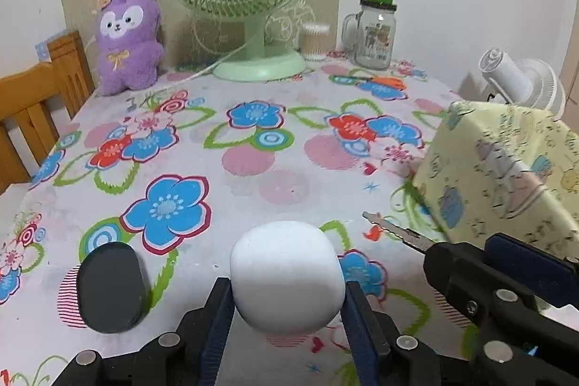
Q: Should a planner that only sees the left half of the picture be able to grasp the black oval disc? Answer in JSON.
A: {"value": "yes"}
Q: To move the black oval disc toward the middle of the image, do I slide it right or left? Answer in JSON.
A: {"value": "right"}
